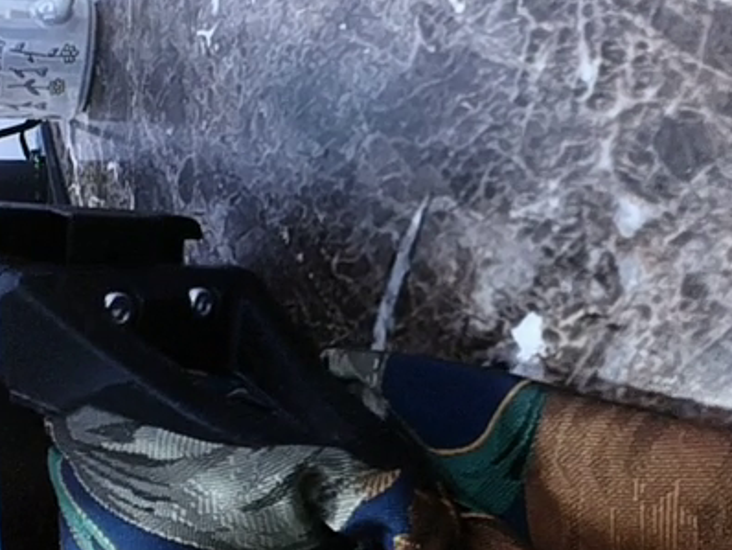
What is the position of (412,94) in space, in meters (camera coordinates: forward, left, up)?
(0.110, -0.008, 0.032)

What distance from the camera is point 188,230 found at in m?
0.155

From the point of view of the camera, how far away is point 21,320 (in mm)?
98

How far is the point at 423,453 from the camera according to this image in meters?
0.097

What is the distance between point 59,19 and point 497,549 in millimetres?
373

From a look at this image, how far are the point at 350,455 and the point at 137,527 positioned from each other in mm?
36

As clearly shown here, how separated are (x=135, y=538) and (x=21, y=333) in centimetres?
3.9

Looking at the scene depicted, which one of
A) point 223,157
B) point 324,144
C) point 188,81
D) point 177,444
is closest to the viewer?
point 177,444

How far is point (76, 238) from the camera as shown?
0.439 ft

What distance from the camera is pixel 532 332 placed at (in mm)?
91

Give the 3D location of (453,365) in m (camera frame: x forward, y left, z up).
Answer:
(0.100, -0.014, -0.014)

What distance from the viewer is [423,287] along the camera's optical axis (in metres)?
0.111

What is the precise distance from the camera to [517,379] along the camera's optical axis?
0.299 feet

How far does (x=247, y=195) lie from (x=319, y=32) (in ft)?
0.171

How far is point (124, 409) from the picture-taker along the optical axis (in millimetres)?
94

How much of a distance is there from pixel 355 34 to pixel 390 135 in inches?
1.00

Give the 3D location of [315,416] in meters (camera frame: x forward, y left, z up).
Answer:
(0.105, 0.009, -0.024)

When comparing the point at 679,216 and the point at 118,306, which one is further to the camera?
the point at 118,306

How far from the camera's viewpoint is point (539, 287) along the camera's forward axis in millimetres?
90

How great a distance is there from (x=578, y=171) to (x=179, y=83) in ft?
0.576

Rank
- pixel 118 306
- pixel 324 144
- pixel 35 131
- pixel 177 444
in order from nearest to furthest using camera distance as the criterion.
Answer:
1. pixel 177 444
2. pixel 118 306
3. pixel 324 144
4. pixel 35 131

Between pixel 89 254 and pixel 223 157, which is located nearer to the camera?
pixel 89 254

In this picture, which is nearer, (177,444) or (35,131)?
(177,444)
